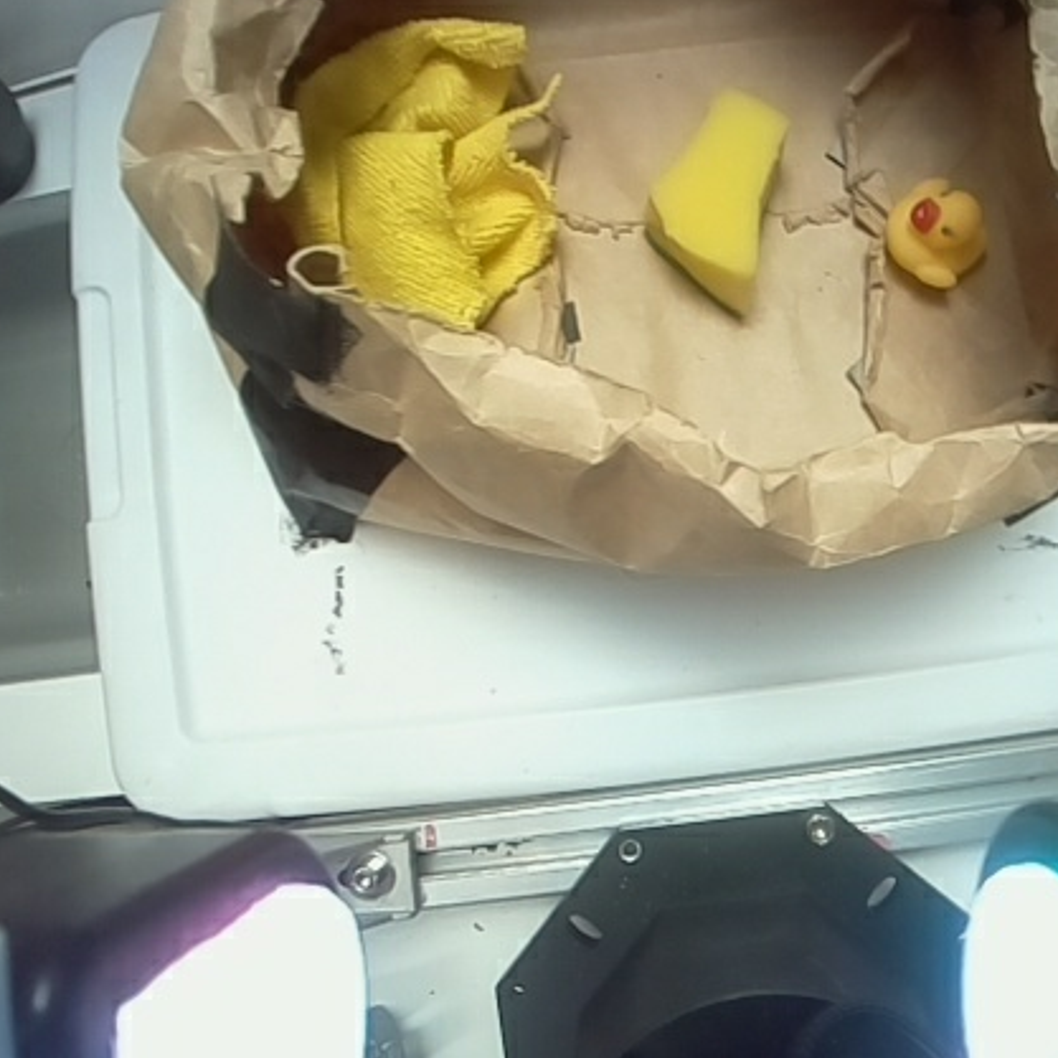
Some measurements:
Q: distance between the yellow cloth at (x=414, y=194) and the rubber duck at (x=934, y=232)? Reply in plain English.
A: The rubber duck lies at a distance from the yellow cloth of about 6.3 inches.
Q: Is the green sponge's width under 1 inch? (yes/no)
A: no
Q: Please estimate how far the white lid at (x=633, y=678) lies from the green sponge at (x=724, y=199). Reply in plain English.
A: The real-world distance between the white lid and the green sponge is approximately 6.2 inches.
